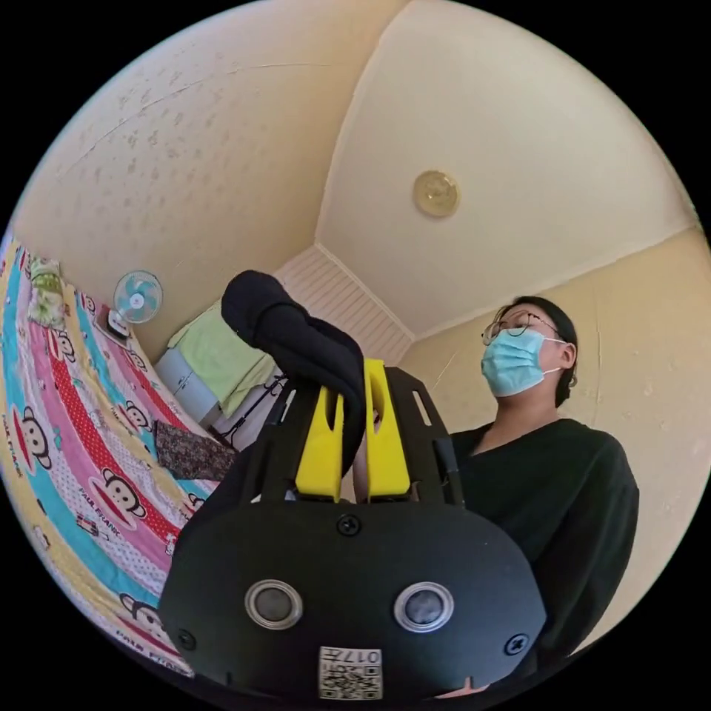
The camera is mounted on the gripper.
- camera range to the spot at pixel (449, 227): 1.48 meters
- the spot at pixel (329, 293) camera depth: 2.79 meters
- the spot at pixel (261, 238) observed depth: 1.86 meters
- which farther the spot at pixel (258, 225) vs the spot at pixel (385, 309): the spot at pixel (385, 309)
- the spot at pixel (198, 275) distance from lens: 1.53 meters
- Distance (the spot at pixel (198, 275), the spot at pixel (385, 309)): 2.38 meters
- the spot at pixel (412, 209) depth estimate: 1.55 meters
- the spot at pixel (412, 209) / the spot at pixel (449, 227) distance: 0.37 meters
